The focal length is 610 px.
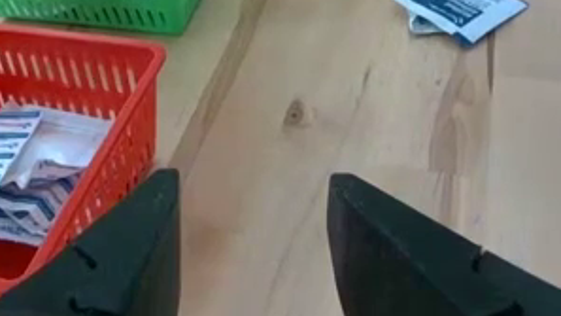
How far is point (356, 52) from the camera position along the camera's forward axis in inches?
12.28

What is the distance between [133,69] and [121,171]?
4.5 centimetres

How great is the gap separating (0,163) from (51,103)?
0.047 metres

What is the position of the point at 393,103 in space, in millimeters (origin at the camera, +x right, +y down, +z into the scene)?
(51, -26, 288)

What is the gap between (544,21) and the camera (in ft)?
1.036

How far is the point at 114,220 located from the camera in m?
0.083

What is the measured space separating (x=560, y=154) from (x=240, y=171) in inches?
5.12

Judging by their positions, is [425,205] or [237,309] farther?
[425,205]

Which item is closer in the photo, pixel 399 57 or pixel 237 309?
pixel 237 309

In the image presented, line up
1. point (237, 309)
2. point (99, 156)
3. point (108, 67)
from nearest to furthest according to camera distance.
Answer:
point (99, 156) → point (237, 309) → point (108, 67)

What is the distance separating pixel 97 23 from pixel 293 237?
17.5cm

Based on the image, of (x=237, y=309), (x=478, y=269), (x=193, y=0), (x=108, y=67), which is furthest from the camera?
(x=193, y=0)

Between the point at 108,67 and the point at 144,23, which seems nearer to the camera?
the point at 108,67

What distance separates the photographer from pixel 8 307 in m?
0.060

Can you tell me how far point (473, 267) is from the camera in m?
0.076

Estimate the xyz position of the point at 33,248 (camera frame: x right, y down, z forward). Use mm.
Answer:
(-97, 36, 234)

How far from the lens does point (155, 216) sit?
0.280 feet

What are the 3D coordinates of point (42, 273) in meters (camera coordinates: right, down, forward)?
(-0.027, 0.013, 0.068)

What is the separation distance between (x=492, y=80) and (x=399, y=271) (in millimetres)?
232

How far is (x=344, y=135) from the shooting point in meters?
0.278

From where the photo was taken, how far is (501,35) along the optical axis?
312 millimetres

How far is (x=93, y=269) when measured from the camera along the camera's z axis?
0.226 ft
